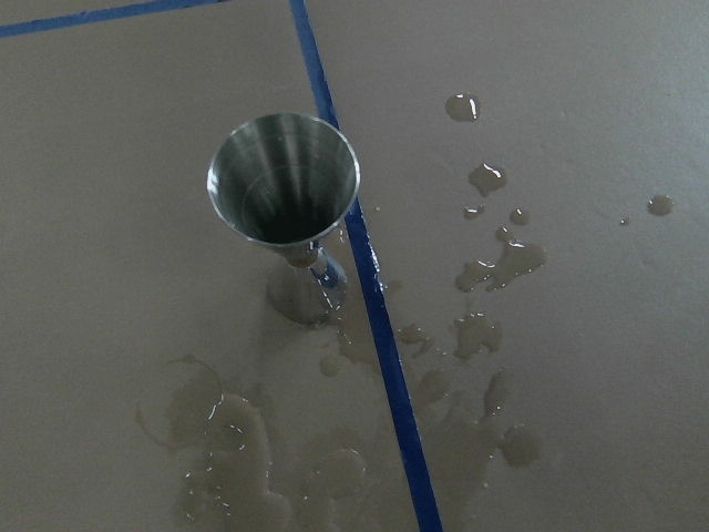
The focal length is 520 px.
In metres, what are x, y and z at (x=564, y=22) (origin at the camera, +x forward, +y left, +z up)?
(0.336, -0.137, 0.161)

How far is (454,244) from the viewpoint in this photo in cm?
28.2

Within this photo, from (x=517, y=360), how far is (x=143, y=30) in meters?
0.300

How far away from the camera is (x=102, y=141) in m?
0.298

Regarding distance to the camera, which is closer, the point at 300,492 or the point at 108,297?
the point at 300,492

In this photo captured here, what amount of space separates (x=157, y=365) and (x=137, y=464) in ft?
0.153

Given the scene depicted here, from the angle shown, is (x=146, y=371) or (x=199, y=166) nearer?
(x=146, y=371)

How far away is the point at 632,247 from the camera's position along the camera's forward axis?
28.3cm

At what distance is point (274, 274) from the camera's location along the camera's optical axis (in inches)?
10.73

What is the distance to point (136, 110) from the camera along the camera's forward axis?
0.305 meters

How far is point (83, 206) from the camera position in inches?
11.16

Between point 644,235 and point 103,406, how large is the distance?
0.297 meters

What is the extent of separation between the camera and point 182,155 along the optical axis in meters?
0.296

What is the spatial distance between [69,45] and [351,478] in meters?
0.306

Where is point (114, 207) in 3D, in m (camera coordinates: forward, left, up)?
(0.284, 0.132, 0.034)

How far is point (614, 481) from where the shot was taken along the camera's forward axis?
0.244 metres

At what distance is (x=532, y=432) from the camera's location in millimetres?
250

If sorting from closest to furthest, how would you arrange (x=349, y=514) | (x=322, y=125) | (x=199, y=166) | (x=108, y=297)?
(x=322, y=125) < (x=349, y=514) < (x=108, y=297) < (x=199, y=166)

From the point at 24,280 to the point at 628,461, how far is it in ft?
1.040

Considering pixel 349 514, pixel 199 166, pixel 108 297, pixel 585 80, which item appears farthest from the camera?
pixel 585 80

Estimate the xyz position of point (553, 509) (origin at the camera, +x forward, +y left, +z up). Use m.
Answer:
(0.239, -0.092, -0.112)

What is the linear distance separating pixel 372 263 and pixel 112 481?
0.164 m

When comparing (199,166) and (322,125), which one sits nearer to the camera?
(322,125)
